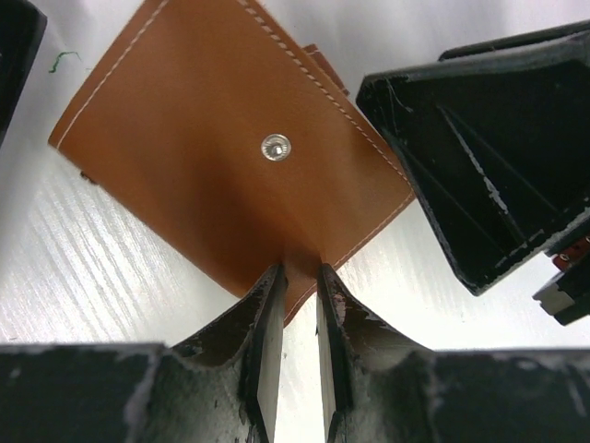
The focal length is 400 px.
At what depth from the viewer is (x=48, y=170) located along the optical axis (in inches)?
5.39

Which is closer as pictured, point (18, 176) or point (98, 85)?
point (98, 85)

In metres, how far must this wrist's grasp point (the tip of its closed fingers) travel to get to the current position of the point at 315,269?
0.006

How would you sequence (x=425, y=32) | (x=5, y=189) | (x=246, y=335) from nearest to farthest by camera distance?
1. (x=246, y=335)
2. (x=5, y=189)
3. (x=425, y=32)

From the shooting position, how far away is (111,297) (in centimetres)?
14.7

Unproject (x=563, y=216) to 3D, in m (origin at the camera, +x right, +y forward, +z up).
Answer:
(0.058, 0.083, 0.001)

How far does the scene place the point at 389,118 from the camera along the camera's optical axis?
0.133 meters

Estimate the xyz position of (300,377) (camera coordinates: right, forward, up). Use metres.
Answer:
(0.002, 0.171, -0.067)

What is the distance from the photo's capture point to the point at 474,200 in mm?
111

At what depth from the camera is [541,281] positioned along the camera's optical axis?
0.637ft

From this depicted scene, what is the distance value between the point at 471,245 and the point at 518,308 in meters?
0.109

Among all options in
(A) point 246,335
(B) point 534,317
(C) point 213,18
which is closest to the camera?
(A) point 246,335

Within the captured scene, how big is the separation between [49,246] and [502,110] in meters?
0.149

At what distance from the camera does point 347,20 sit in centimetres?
15.4

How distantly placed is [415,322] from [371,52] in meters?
0.118

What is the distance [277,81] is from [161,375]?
101mm

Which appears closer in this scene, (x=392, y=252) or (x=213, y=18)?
(x=213, y=18)

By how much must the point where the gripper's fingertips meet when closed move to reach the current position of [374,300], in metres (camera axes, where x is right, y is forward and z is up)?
(0.034, 0.025, -0.016)

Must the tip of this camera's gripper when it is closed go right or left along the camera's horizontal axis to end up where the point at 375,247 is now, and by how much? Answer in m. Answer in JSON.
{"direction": "right", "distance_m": 0.033}

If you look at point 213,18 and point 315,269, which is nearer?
point 213,18

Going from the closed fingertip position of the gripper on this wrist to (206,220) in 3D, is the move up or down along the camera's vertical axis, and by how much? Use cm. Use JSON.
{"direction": "up", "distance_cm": 2.0}

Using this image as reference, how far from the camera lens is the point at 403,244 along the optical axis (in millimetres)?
173

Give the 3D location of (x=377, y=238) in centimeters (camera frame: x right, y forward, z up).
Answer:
(3.5, 17.0, -0.7)

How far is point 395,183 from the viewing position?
5.42 inches

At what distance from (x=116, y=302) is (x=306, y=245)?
7.3 cm

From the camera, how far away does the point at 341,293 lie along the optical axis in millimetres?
110

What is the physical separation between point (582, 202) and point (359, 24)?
0.110m
